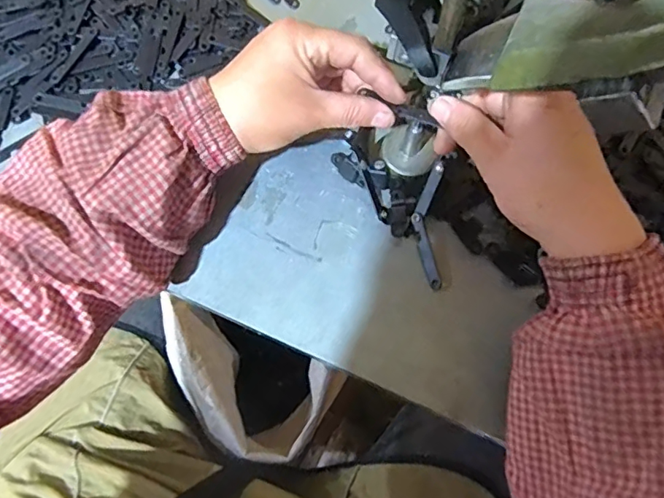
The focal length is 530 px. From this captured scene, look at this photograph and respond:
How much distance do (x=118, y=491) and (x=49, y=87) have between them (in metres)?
0.357

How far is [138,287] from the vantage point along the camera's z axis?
1.038ft

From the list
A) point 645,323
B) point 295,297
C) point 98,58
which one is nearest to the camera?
point 645,323

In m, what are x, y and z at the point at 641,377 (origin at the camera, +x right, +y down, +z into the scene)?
(0.142, 0.058, 0.248)

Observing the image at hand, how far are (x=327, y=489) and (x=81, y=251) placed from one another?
396 millimetres

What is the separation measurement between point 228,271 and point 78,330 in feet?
0.314

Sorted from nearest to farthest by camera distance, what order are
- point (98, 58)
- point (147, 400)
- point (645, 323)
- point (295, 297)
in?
point (645, 323) < point (295, 297) < point (98, 58) < point (147, 400)

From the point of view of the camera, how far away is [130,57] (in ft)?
1.294

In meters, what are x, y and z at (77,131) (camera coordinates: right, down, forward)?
(-0.143, -0.067, 0.295)

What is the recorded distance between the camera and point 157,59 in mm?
392

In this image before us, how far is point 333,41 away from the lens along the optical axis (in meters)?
0.303

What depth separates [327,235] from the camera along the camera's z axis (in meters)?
0.366

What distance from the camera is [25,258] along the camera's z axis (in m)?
0.289

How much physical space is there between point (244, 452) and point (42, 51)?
412 millimetres

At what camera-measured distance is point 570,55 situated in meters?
0.179

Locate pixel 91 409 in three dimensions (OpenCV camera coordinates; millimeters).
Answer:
(-248, 163, 563)

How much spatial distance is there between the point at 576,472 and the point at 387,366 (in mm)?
117

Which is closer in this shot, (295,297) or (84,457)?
(295,297)

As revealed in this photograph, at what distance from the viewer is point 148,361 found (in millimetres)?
605

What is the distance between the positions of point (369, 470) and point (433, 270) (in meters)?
0.286

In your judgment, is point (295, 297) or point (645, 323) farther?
point (295, 297)

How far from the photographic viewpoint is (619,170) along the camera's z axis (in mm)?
359

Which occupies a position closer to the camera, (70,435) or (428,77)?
(428,77)
